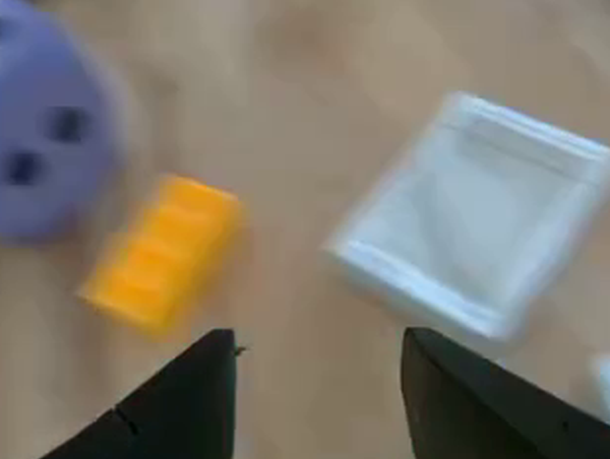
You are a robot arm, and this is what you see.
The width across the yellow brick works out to 3.7 cm.
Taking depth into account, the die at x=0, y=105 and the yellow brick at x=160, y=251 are 8.3 cm apart.
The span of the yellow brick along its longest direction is 6.3 cm.
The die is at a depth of 24.4 cm.
